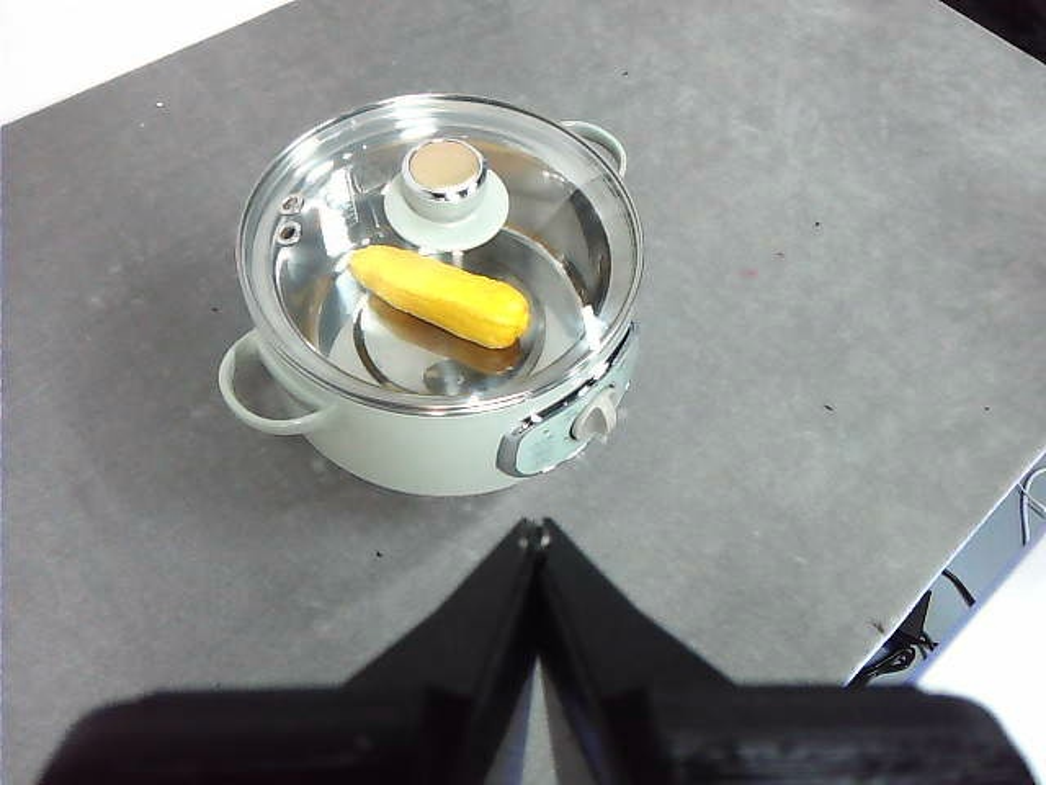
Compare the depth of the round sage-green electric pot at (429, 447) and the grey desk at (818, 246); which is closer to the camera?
round sage-green electric pot
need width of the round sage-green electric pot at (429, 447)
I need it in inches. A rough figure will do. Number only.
9
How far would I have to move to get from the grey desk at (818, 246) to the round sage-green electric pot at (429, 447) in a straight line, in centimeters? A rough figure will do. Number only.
40
